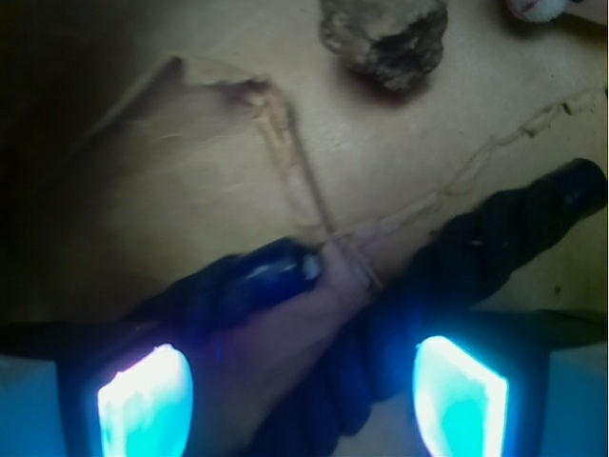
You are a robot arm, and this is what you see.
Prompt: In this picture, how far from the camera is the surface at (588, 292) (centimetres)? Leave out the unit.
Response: 7.3

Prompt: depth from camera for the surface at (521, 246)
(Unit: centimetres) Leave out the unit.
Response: 6.9

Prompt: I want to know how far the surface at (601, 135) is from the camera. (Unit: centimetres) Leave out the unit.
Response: 6.8

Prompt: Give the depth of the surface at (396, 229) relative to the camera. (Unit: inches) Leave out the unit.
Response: 3.1

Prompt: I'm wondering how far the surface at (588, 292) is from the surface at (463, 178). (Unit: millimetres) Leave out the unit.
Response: 45

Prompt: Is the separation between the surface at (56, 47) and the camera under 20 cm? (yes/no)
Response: yes

